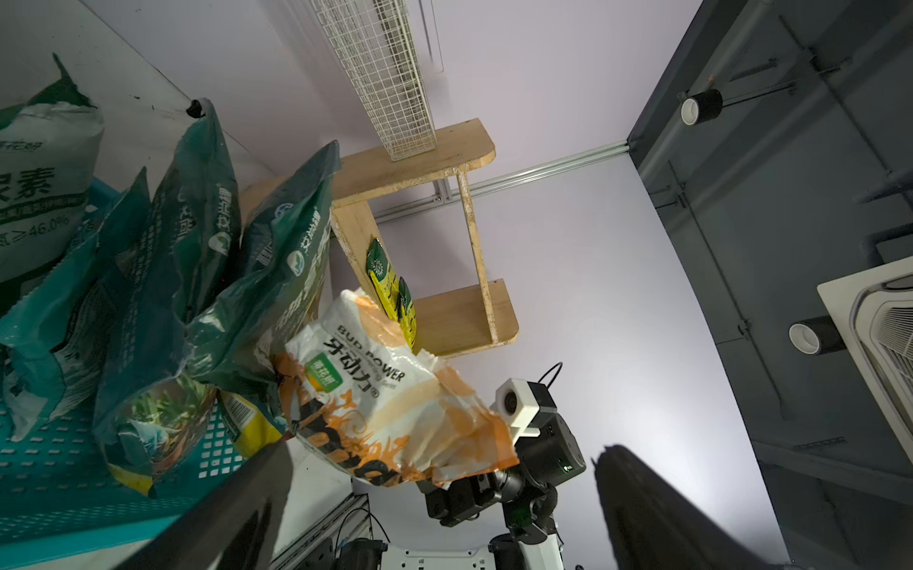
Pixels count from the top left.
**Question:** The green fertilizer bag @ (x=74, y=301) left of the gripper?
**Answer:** yes

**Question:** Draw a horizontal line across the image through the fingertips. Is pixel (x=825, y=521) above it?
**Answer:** no

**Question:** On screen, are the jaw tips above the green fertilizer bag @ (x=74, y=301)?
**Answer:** no

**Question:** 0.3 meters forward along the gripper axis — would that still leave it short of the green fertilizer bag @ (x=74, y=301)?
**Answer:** no

